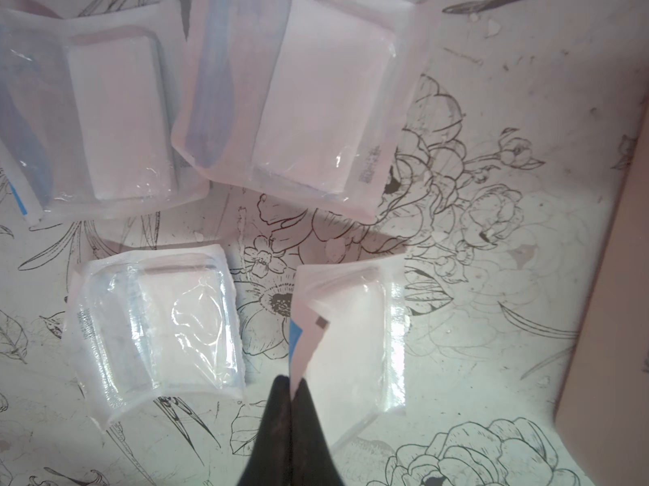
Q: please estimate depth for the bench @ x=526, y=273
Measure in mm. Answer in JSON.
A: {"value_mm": 161}
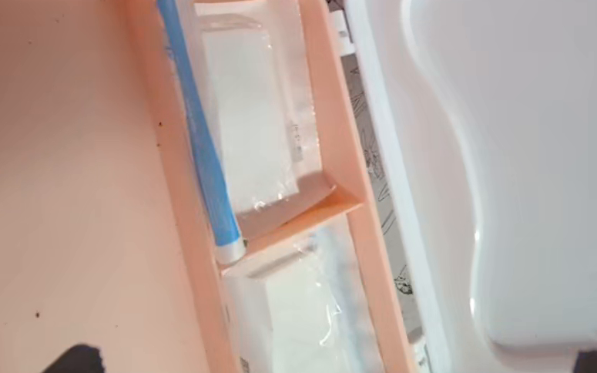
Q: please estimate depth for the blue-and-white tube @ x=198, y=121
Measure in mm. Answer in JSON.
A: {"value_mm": 184}
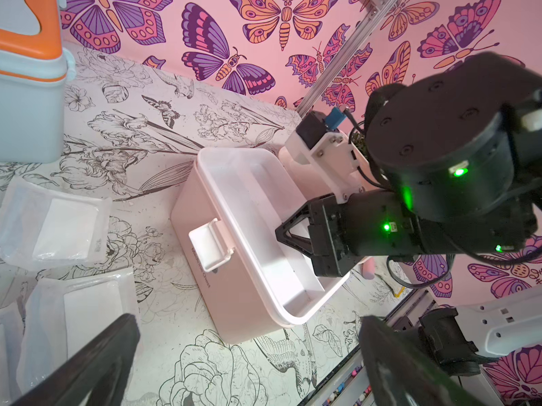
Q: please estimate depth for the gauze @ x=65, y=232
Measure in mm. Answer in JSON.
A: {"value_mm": 252}
